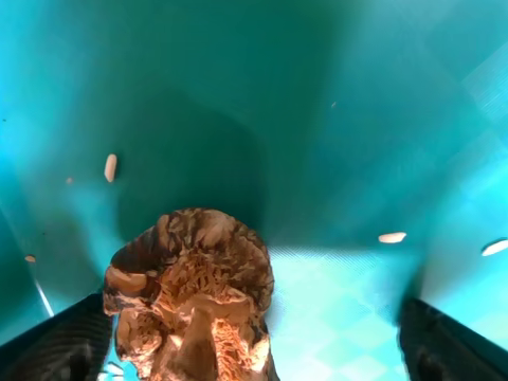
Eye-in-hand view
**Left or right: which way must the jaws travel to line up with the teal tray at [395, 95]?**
Right.

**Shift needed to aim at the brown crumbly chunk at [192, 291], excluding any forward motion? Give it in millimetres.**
Left by 13 millimetres and up by 20 millimetres.

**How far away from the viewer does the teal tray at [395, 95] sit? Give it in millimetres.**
67 millimetres.

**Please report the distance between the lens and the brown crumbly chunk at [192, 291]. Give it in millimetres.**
74 millimetres.

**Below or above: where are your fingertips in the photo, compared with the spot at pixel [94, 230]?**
Below.

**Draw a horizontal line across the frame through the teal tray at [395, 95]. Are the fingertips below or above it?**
Below.

